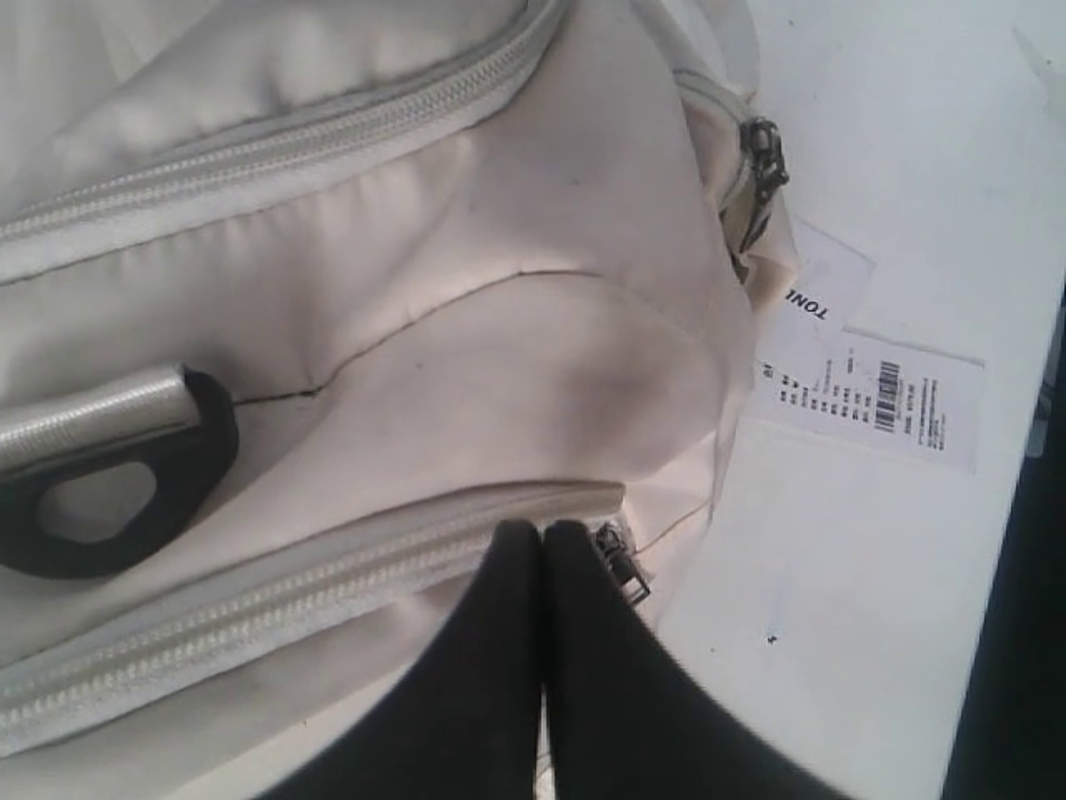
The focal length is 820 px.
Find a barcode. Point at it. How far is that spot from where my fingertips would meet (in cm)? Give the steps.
Where the fingertips would meet: at (541, 581), depth ≈ 12.0 cm
Barcode: at (886, 409), depth ≈ 34.5 cm
Ahead = object depth − fingertip depth = 34.5 − 12.0 = 22.5 cm
Right of the fingertips ≈ 14.7 cm
Down from the fingertips ≈ -1.3 cm
Distance = √(ahead² + right² + down²) = √(22.5² + 14.7² + (-1.3)²) = 26.9 cm
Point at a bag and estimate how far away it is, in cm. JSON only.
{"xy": [378, 270], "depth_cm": 14.7}
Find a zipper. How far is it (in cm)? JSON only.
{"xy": [220, 624], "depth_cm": 12.2}
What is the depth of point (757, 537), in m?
0.327
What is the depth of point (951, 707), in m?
0.316
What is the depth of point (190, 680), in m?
0.124
